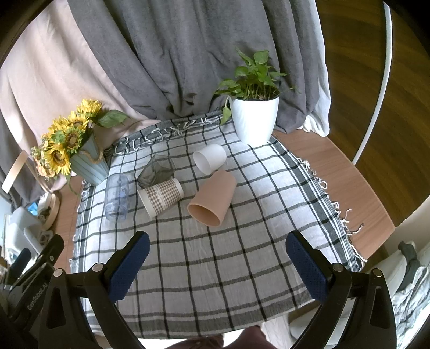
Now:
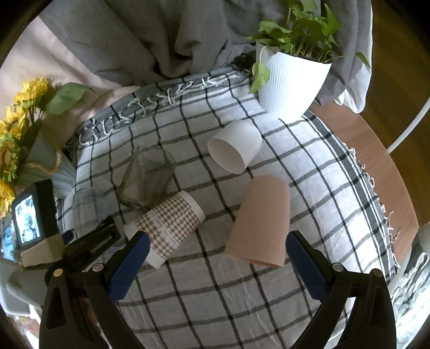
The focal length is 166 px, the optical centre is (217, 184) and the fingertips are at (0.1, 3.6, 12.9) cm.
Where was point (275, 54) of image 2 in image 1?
[234, 100]
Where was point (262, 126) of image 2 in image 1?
[234, 149]
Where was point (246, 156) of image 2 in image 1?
[213, 163]
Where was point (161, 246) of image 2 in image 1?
[156, 204]
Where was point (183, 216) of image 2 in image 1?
[172, 190]
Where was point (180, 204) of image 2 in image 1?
[171, 184]
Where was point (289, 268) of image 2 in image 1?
[234, 233]
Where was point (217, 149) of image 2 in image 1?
[197, 158]
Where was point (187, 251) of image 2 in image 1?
[171, 216]
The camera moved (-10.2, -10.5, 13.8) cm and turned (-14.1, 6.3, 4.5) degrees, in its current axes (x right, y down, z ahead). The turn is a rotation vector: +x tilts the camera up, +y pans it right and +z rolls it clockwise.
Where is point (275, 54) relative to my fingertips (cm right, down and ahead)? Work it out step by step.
In image 1: (234, 100)
Lens distortion: too large to triangulate
Depth ≈ 17.6 cm
Right of the camera ≈ 8.6 cm
Down from the camera ≈ -19.1 cm
From the fingertips = (right, down, depth) - fingertips = (8.6, -19.1, 17.6) - (0.1, 3.6, 12.9) = (8.5, -22.7, 4.7) cm
Is that point where the fingertips would close? no
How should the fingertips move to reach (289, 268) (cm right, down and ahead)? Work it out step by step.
In image 1: (234, 233)
Lens distortion: too large to triangulate
Depth ≈ 20.1 cm
Right of the camera ≈ 10.4 cm
Down from the camera ≈ 12.1 cm
From the fingertips = (right, down, depth) - fingertips = (10.4, 12.1, 20.1) - (0.1, 3.6, 12.9) = (10.3, 8.5, 7.2) cm
Is that point where the fingertips would close? no
